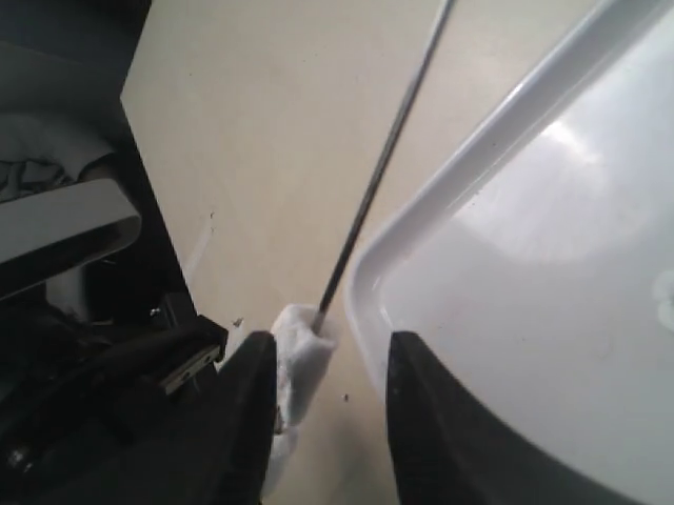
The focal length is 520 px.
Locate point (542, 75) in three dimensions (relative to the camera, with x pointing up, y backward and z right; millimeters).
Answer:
(62, -208, 82)

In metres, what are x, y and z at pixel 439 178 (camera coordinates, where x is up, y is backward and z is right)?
(0.024, -0.240, 0.048)

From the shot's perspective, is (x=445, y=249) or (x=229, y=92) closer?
(x=445, y=249)

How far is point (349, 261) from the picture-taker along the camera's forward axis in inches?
11.75

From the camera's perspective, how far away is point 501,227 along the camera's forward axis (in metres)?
0.220

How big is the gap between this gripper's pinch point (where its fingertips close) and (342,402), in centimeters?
17.9

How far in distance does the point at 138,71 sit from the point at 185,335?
54.9 centimetres

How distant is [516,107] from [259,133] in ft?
0.773

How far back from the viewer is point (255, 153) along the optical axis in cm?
41.0

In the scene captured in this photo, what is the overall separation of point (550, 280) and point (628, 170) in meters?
0.048

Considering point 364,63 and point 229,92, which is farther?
point 229,92

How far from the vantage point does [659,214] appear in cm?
17.3

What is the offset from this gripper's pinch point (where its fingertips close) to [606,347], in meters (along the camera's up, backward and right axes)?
(-0.009, -0.060, 0.094)

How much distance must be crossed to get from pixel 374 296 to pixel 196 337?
0.317ft

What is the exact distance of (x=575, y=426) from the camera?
0.185 metres

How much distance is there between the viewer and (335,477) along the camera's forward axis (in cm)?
28.4

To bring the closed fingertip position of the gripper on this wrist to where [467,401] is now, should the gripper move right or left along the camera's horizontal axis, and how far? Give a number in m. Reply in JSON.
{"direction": "right", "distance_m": 0.023}

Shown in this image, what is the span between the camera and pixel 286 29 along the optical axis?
0.395 m

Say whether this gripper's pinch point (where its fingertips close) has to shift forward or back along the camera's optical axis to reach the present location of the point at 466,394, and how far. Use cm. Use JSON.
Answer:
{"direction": "back", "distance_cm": 3.2}

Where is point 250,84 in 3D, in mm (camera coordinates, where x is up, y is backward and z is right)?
(121, -433, -71)

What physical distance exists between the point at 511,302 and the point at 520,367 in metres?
0.026

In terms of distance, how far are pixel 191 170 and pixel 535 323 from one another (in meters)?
0.391

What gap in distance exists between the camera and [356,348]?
0.931 ft

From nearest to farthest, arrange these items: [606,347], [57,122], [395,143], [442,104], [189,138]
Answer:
1. [606,347]
2. [442,104]
3. [395,143]
4. [189,138]
5. [57,122]

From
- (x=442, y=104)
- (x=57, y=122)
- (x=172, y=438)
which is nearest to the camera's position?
(x=172, y=438)

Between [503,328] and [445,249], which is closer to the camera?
[503,328]

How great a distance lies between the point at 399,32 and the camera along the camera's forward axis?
0.291m
